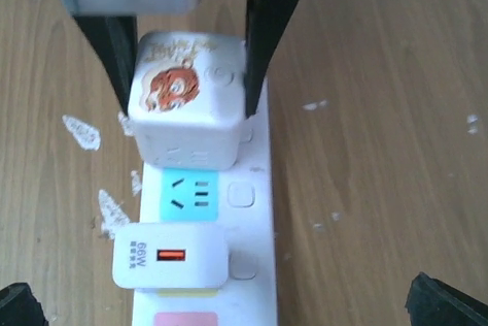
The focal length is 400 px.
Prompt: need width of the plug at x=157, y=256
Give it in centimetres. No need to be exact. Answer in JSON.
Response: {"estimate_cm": 3}

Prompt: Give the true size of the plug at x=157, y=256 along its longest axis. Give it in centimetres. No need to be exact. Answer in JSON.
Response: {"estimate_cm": 5}

